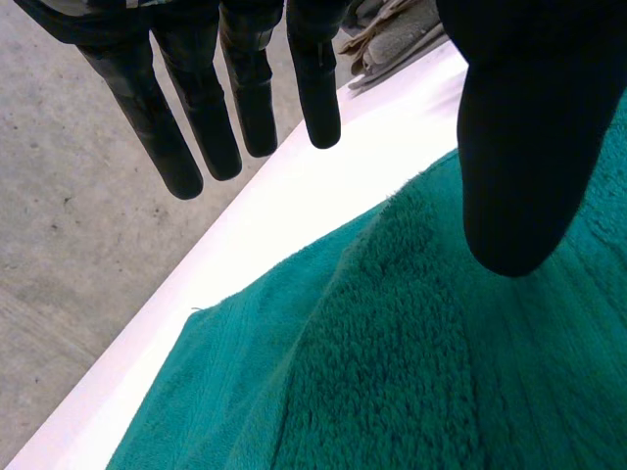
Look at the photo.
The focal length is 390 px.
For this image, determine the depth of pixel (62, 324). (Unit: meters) Pixel (62, 324) sits about 0.474 meters away.
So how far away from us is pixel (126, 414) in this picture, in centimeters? 28.6 centimeters, roughly.
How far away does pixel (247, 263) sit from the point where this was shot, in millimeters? It's roughly 348 millimeters from the lens.
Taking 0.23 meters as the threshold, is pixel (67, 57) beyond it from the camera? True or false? true
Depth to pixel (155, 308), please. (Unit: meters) Looks like 0.477 meters.
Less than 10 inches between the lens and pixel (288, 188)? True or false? false
